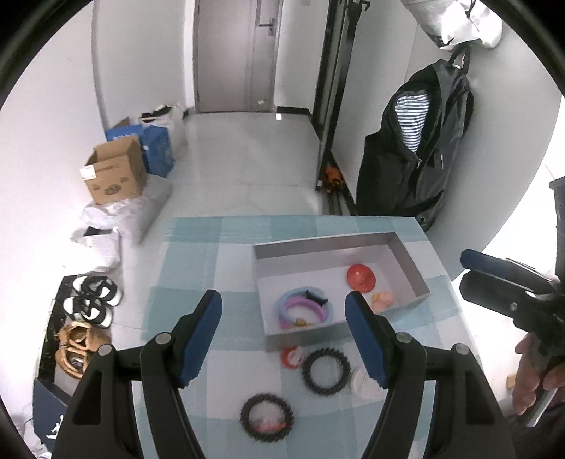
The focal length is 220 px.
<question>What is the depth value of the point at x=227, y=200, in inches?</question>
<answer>It's about 40.1 inches away.</answer>
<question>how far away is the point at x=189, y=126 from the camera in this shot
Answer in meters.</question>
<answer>Somewhere near 1.691 meters.</answer>
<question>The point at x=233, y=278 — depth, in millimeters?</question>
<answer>Somewhere near 262 millimeters.</answer>
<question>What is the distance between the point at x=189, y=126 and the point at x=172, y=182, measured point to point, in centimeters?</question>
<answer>98.0 centimeters or so.</answer>
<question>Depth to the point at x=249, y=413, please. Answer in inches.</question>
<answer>About 6.2 inches from the camera.</answer>
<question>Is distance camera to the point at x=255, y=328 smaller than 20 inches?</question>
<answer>yep</answer>
